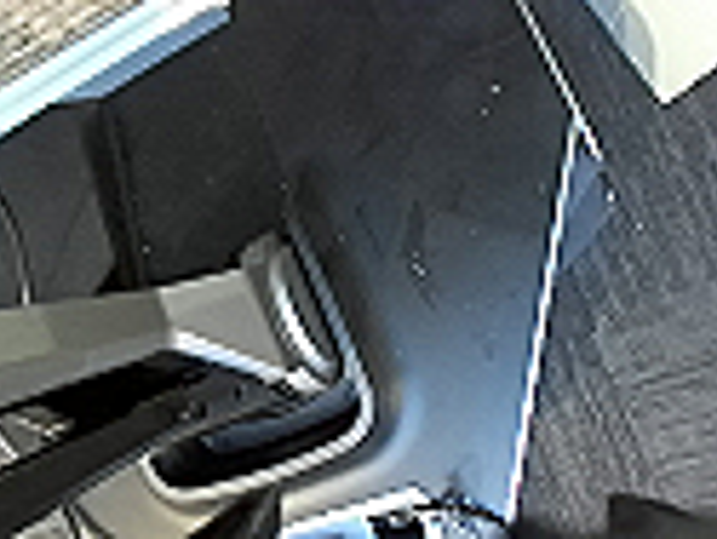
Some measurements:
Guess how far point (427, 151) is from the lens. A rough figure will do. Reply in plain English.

The distance from the camera to point (427, 151) is 41 centimeters.

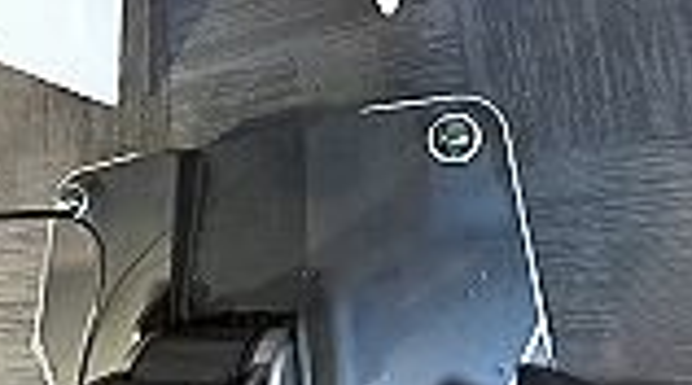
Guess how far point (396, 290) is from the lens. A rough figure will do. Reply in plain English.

The distance from the camera to point (396, 290) is 41 centimeters.

